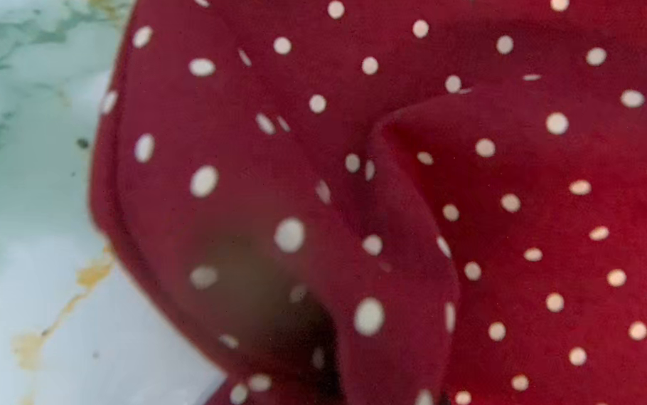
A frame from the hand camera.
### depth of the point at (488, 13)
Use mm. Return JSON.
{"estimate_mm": 83}

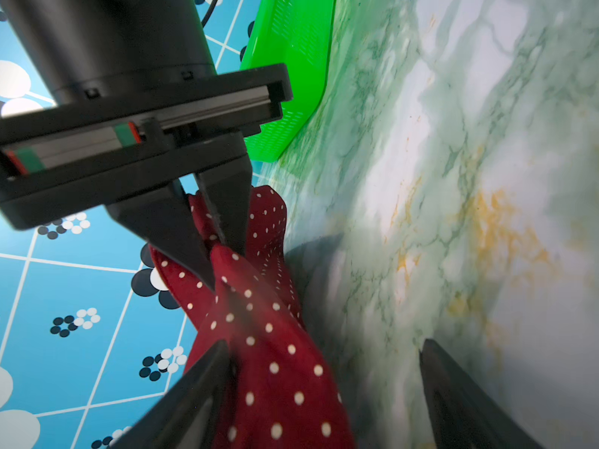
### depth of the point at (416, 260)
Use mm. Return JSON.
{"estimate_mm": 128}

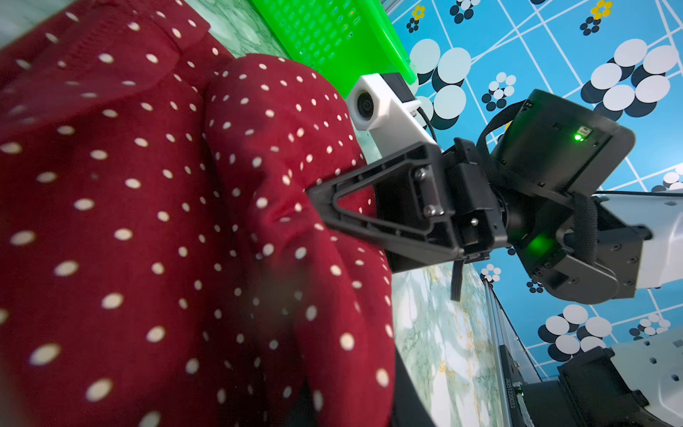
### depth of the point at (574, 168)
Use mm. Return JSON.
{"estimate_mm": 148}

